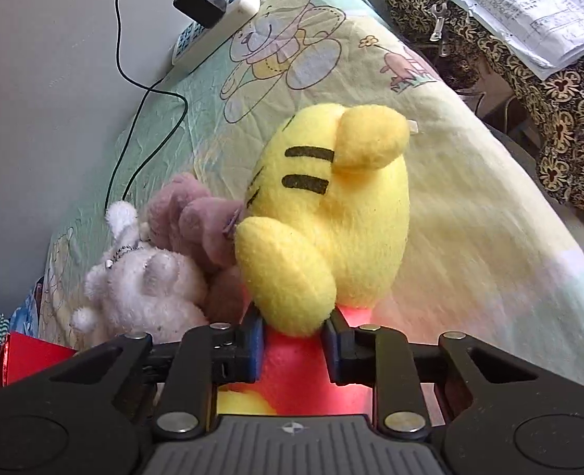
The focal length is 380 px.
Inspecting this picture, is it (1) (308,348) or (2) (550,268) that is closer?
(1) (308,348)

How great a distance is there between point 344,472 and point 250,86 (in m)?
0.41

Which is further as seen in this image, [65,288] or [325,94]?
[65,288]

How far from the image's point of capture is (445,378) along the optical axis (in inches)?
3.17

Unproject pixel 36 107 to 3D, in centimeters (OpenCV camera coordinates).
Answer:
(-48.0, -23.4, 58.4)

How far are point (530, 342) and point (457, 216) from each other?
0.08m

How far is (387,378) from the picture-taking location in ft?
0.23

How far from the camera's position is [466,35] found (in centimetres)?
39.6

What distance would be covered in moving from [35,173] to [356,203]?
80.5 cm

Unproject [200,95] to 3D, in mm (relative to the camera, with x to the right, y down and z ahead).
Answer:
(-125, -192, 495)

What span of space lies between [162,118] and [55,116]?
0.26 m

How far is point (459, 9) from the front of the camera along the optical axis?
0.40 metres

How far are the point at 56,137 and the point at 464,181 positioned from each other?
72.8cm

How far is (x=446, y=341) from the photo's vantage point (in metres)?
0.09

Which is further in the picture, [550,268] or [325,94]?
[325,94]

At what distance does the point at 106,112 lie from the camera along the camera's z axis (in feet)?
2.11

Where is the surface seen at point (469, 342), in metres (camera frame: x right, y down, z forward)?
(0.041, 0.025, 0.082)

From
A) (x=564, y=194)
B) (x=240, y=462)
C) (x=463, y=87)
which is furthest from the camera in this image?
(x=463, y=87)

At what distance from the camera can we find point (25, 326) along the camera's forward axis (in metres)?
0.75

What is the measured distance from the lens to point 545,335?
15.3 cm

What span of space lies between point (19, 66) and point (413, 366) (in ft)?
2.43

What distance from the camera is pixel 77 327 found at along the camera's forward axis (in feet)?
0.93

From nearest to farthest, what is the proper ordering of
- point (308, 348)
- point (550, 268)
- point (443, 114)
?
point (308, 348), point (550, 268), point (443, 114)
